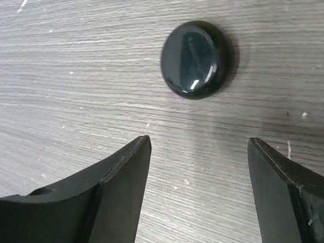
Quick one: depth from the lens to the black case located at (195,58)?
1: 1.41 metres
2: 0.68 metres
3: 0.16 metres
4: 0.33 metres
3

